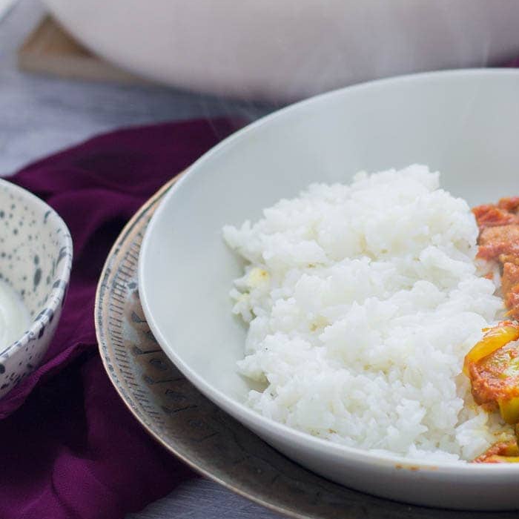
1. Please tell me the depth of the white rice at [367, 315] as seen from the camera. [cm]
The camera is 55.6 cm from the white rice at [367, 315].
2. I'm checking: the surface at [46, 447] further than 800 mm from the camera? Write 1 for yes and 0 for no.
0
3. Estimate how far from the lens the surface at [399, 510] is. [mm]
Its depth is about 508 mm.
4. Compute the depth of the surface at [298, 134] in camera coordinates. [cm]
It's about 64.0 cm away.
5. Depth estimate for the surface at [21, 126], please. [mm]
I'd say 757 mm.
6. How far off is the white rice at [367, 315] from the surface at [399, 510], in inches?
The distance is about 2.8 in.
